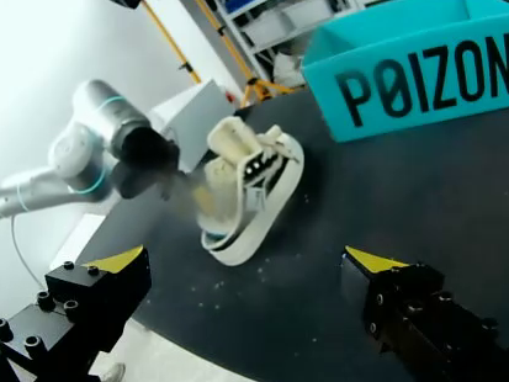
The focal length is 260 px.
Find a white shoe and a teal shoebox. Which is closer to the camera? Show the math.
White shoe: at (254, 174), depth ~ 38.0 cm
Teal shoebox: at (440, 54), depth ~ 26.7 cm
Compare the depths: 26.7 < 38.0
Closer: teal shoebox
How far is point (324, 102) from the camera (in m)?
0.406
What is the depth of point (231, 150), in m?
0.423
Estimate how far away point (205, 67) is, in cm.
247.2
